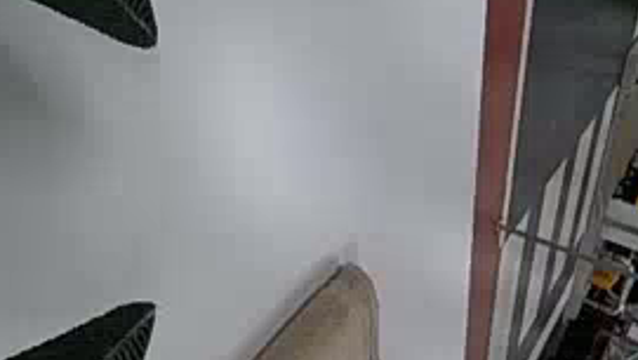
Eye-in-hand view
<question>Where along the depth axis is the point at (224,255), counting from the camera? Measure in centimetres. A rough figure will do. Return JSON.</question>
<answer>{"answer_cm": 30}</answer>
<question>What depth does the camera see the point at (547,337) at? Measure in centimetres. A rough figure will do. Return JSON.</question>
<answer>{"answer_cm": 634}</answer>
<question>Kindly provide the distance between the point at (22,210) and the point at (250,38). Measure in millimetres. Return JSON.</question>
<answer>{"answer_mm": 131}</answer>
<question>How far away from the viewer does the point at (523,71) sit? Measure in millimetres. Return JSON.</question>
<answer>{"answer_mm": 2953}</answer>
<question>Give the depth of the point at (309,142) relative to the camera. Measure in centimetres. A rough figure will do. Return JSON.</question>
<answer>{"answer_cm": 33}</answer>
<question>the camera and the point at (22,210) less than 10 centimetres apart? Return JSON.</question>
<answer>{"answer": false}</answer>
